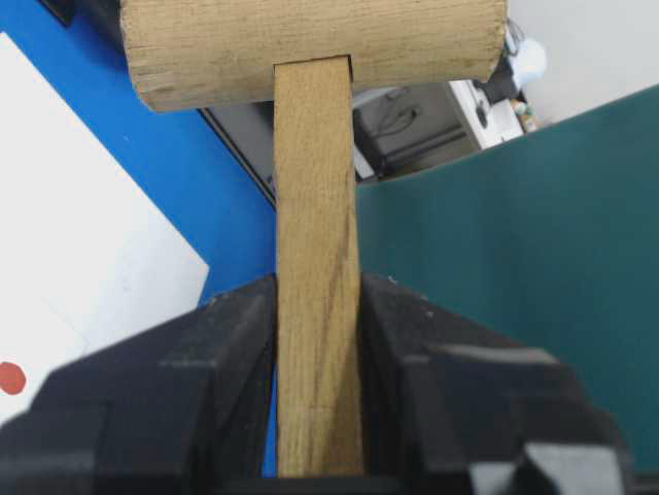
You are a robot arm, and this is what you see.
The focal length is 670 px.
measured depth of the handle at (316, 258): 5.4 in
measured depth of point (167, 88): 6.1 in
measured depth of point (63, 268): 16.7 in
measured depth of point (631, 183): 21.2 in
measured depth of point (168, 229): 21.2 in
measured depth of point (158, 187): 21.6 in
